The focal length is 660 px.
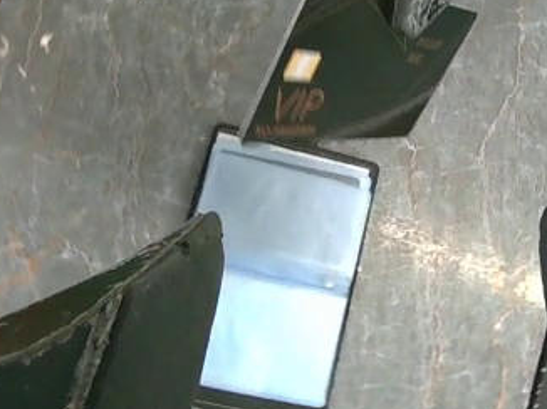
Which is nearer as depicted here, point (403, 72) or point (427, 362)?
point (403, 72)

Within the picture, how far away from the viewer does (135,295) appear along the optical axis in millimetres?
103

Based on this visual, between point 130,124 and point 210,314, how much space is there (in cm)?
28.2

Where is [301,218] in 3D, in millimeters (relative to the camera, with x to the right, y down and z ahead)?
(17, 8, 392)

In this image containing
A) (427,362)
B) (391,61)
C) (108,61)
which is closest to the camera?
(391,61)

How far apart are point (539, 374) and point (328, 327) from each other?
0.14 metres

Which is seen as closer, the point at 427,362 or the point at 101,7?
the point at 427,362

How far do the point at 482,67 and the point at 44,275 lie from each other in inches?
11.70

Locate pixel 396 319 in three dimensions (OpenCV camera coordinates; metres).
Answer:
(0.074, 0.069, 0.395)

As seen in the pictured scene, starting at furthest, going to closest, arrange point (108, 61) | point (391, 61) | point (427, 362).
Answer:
point (108, 61) → point (427, 362) → point (391, 61)

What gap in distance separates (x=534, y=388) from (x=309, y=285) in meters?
0.15

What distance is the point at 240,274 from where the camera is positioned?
38.8 cm

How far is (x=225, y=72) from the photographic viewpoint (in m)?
0.42

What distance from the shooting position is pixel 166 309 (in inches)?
4.59

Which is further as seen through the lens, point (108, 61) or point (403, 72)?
point (108, 61)

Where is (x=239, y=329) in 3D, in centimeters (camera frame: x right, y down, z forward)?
(-1.8, 6.9, 38.2)

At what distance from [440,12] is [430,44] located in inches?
0.67

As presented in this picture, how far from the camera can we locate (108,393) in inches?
3.75

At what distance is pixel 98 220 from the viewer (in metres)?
0.40

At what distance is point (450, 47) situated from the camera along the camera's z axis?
8.29 inches

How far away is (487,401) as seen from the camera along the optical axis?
0.39 m

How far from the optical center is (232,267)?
0.39 meters

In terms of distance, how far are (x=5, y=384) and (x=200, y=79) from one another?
359 millimetres
